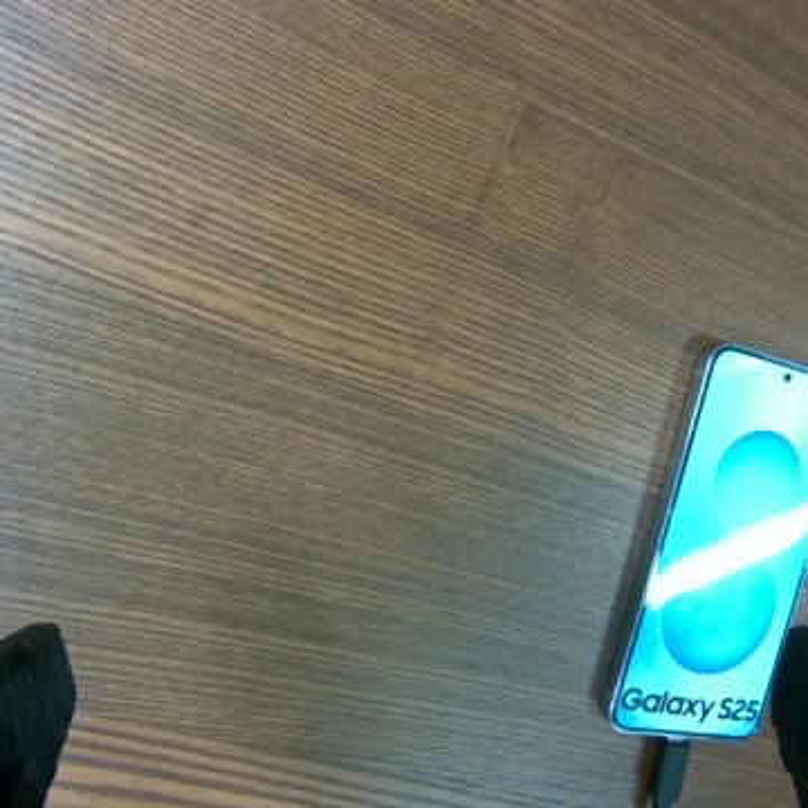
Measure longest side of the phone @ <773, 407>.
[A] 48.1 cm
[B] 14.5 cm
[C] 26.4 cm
[B] 14.5 cm
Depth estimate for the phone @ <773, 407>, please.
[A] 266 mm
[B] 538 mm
[A] 266 mm
